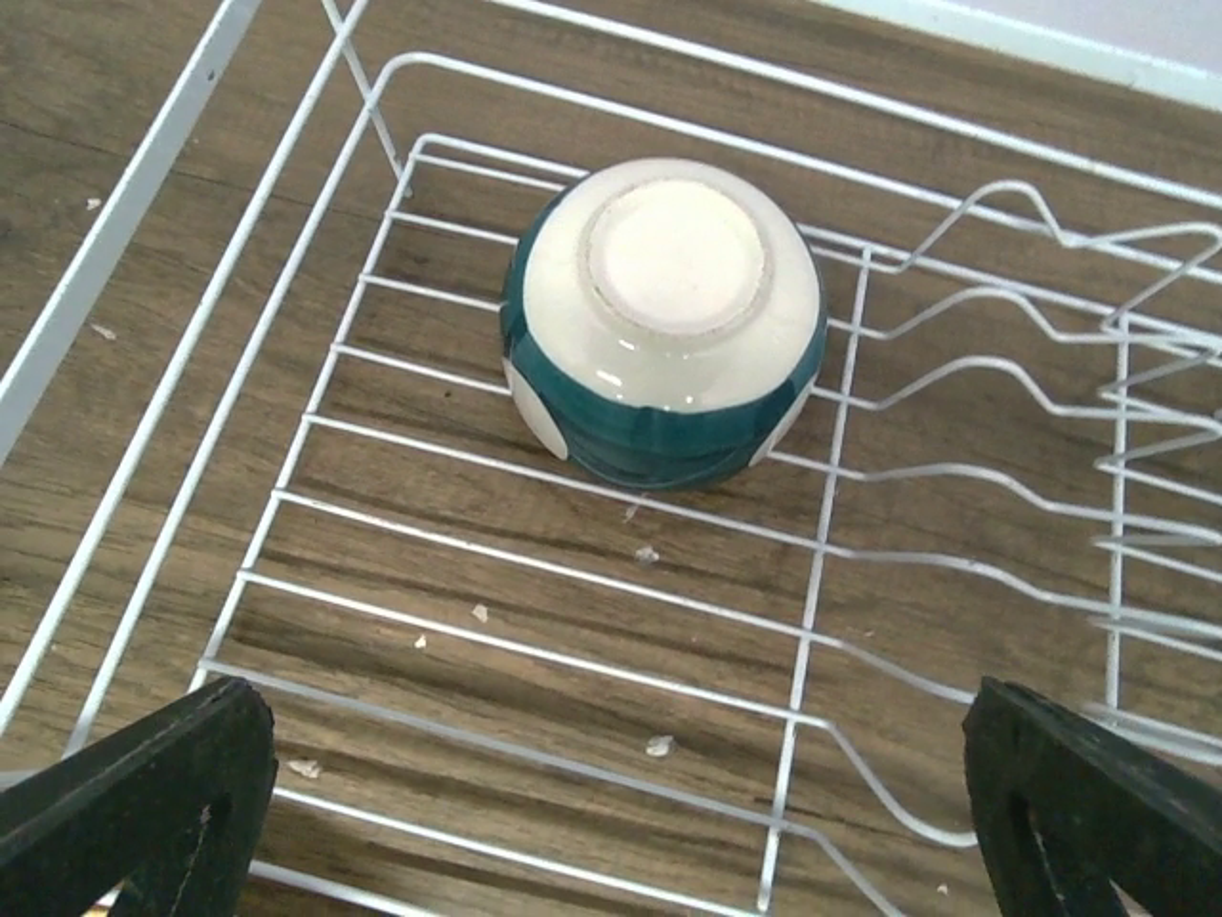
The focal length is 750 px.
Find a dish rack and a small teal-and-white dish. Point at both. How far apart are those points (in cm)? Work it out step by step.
Dish rack: at (1156, 348), depth ≈ 33.1 cm
Small teal-and-white dish: at (663, 314), depth ≈ 21.8 cm
Offset in the image plane ≈ 23.1 cm
Depth offset = 33.1 - 21.8 = 11.3 cm
Total distance = √(offset in the image plane² + depth offset²) = √(23.1² + 11.3²) = 25.7 cm
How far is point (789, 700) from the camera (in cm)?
26.7
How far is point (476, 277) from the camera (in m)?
0.309
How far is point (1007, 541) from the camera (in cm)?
29.5
